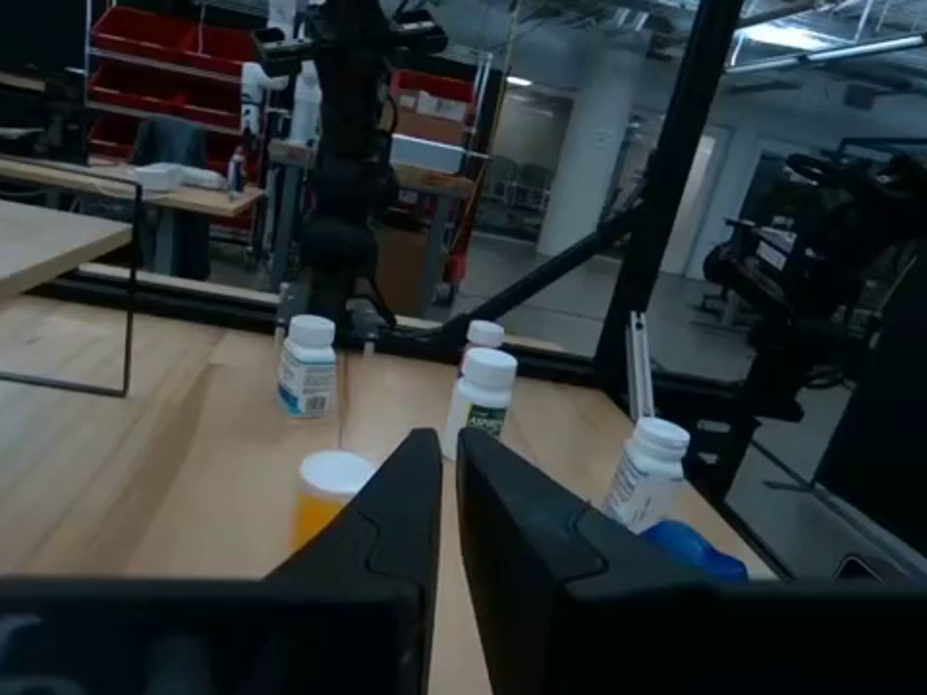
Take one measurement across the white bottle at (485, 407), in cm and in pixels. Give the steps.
Actual span ≈ 4.5 cm
Edge pixels: (452, 398), (504, 413)
Apparent span = sqrt((504 - 452)^2 + (413 - 398)^2) = 54 px
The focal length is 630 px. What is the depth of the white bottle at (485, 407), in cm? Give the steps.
Distance = focal length * actual span / apparent span = 630 * 4.5 / 54 = 52.5 cm
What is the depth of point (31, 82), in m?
3.979
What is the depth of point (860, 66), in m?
4.469
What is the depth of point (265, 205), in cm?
274.9
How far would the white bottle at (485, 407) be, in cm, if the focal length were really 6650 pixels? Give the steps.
Distance = focal length * actual span / apparent span = 6650 * 4.5 / 54 = 554.2 cm
